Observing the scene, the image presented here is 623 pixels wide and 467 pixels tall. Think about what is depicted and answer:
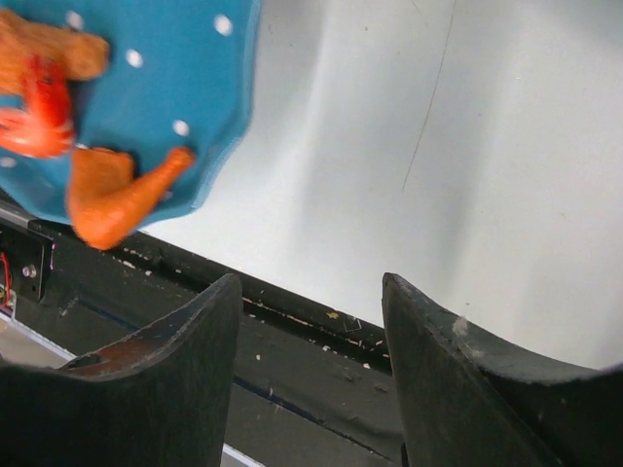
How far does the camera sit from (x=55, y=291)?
17.02 inches

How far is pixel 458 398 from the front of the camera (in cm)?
7.1

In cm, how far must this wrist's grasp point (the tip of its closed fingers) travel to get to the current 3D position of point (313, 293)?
16.6

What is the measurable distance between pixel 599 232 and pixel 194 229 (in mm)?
288

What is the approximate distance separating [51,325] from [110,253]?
0.121 metres

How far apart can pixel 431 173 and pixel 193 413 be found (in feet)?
0.729

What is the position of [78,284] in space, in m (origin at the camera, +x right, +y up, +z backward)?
(-0.234, -0.051, -0.418)

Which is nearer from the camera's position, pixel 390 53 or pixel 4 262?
pixel 390 53

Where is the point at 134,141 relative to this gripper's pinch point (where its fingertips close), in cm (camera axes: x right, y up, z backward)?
(-8.4, 6.1, -4.9)

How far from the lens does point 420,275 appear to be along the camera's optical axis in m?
0.279

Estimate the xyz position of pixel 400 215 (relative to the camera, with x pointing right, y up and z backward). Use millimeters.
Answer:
(59, 12, -280)

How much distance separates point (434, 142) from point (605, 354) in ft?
0.523

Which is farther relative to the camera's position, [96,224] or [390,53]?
[390,53]

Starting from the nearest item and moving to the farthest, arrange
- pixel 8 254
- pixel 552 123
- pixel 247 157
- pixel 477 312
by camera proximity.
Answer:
pixel 552 123 < pixel 477 312 < pixel 247 157 < pixel 8 254

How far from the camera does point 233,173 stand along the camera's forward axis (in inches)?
13.09

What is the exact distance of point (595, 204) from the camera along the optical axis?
0.233m

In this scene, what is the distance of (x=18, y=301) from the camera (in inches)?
18.11

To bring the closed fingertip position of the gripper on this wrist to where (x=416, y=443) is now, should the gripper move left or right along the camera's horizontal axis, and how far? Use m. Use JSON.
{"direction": "right", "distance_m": 0.025}

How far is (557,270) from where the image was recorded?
0.244 meters

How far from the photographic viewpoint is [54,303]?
1.422 ft

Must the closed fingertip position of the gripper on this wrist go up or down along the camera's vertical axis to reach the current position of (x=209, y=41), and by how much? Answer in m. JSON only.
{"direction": "up", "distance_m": 0.099}

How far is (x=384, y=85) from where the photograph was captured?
276mm

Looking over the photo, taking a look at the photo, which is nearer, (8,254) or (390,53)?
(390,53)

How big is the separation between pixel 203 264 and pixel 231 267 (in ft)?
0.100

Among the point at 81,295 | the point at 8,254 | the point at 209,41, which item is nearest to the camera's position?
the point at 209,41

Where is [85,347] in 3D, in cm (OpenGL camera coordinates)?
(-22.9, -11.6, -42.1)

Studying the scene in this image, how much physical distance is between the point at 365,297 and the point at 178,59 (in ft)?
0.629
